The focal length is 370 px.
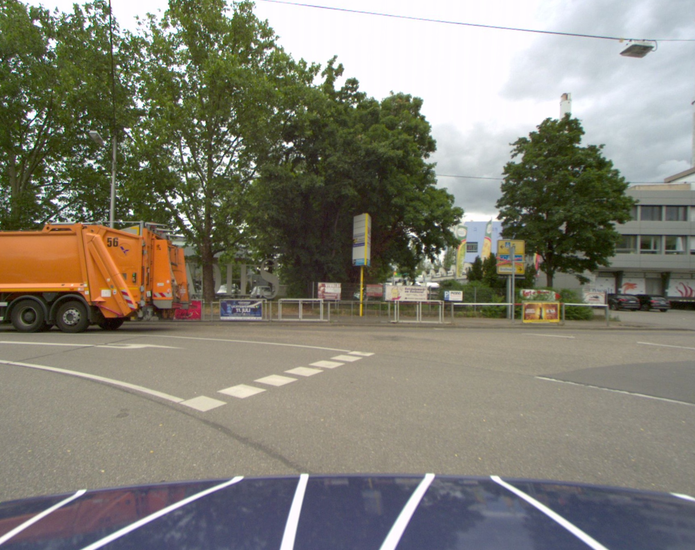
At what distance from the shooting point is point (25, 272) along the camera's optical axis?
10.2 m

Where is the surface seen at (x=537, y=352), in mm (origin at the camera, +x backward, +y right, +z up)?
(-10014, 4737, -1993)

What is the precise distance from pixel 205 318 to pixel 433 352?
10.4 metres

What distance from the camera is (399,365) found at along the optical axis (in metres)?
7.84

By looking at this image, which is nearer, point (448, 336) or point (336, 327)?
point (448, 336)

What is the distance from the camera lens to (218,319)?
55.7 feet

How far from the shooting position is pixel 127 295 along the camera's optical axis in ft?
34.6

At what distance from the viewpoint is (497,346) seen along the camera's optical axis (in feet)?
35.6

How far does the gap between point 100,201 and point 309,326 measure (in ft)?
56.1

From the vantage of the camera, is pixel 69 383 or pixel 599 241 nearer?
pixel 69 383

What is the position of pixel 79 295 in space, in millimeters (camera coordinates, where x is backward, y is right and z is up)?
(-10319, -8113, -613)

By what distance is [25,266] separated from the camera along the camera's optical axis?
10.3 meters

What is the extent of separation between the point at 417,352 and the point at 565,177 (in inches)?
655

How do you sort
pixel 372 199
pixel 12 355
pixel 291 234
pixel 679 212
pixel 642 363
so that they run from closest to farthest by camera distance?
pixel 12 355
pixel 642 363
pixel 372 199
pixel 291 234
pixel 679 212

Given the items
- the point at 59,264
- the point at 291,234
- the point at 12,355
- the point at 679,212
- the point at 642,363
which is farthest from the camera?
the point at 679,212

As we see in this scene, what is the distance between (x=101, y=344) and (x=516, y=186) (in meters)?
22.5

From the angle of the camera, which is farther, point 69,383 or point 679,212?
point 679,212

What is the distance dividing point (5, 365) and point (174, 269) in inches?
248

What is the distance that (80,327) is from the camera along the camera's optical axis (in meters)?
10.2

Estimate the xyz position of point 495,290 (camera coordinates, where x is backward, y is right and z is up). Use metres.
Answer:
(-21.40, 7.88, -0.88)

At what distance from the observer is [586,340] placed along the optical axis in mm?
13279

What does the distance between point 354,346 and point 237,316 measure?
764 cm

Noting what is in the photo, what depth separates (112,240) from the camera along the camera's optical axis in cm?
1066
